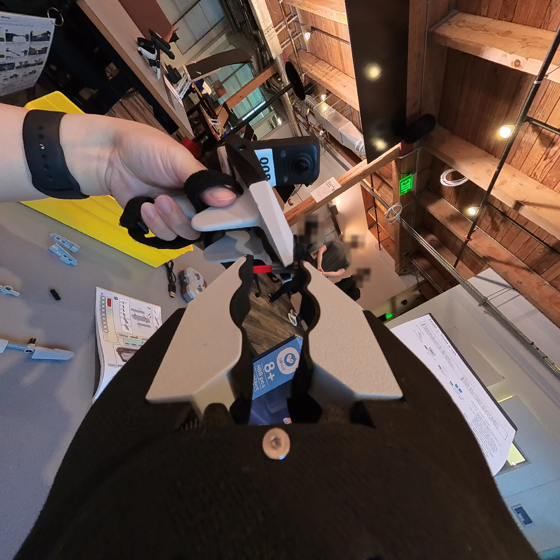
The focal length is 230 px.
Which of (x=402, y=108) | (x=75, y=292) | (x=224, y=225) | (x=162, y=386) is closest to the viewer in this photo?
(x=162, y=386)

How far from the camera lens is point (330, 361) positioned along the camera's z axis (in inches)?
2.85

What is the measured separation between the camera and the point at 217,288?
10.5 centimetres

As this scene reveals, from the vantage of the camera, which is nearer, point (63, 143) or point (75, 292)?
point (63, 143)

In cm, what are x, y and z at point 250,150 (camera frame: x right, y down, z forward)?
(-2.2, -9.5, 17.3)

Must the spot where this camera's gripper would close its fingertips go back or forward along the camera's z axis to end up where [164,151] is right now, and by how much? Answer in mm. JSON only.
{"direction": "forward", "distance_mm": 22}

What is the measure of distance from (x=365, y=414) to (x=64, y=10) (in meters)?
1.679

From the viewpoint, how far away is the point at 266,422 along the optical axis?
1.260 ft

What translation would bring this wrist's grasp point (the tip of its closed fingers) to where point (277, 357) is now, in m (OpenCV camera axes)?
(-0.002, 0.152, 0.270)

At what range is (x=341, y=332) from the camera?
0.083 m

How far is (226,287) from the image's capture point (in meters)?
0.105

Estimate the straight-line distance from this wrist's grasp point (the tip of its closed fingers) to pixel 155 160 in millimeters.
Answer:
122

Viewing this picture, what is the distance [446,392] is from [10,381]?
1.228 feet

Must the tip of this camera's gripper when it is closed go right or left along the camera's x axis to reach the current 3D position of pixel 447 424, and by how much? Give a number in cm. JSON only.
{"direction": "right", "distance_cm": 4.2}

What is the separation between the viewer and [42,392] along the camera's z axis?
0.257m

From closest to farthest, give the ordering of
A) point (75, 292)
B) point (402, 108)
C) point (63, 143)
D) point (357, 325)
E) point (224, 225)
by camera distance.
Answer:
point (357, 325) → point (224, 225) → point (63, 143) → point (75, 292) → point (402, 108)

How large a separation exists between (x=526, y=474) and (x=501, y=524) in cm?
496.9

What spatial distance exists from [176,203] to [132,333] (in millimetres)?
299

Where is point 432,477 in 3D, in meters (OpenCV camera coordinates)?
(0.029, 0.038, 0.045)

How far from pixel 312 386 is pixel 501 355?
4929mm

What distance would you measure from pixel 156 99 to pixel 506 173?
358.8cm

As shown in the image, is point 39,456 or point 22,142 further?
point 39,456

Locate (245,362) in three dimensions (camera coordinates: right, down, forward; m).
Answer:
(-0.011, 0.027, 0.076)

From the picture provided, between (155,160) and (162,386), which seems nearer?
(162,386)

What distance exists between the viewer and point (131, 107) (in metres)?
3.124

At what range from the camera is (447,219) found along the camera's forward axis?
4023mm

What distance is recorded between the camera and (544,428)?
3.095 m
